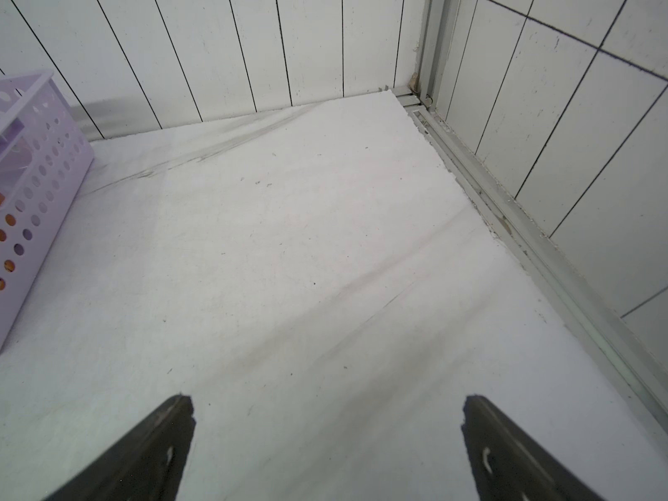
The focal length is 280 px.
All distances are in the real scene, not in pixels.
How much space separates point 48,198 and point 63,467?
0.21 meters

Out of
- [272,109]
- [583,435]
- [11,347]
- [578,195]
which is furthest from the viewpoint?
[272,109]

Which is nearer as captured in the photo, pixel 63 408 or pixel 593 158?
pixel 63 408

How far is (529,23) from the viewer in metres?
0.26

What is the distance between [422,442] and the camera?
0.15 meters

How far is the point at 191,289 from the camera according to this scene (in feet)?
0.68

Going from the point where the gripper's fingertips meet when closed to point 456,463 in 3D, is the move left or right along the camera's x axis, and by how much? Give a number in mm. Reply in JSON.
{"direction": "right", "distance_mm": 63}

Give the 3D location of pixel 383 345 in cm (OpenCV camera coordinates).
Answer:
(3.1, 5.6, 17.9)

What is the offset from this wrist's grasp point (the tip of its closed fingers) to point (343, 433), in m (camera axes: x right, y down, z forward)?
(0.007, 0.041, 0.056)

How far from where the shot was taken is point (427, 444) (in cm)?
14.7

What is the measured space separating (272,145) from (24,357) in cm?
26.5

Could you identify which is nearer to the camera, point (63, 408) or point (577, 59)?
point (63, 408)

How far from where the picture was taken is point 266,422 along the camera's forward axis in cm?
15.5

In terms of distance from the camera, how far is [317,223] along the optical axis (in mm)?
246

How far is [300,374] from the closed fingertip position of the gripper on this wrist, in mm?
79

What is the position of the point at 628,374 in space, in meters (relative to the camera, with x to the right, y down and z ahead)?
(0.206, 0.081, 0.202)

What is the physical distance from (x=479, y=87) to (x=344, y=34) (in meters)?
0.18

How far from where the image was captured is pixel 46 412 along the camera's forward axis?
6.30 inches

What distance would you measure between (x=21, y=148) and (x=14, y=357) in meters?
0.16

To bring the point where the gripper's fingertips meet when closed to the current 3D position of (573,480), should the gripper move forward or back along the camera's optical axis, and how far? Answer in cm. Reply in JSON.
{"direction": "back", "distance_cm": 3.1}

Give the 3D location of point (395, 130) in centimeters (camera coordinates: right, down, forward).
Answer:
(7.2, -13.5, 33.8)

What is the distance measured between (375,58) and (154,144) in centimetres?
31.4

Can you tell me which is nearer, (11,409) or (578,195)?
(11,409)

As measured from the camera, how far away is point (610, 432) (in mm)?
151

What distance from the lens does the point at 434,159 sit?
0.992 feet

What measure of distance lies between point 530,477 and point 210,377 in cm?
16.1

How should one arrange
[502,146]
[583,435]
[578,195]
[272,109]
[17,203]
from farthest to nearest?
[272,109] > [502,146] > [578,195] > [17,203] > [583,435]
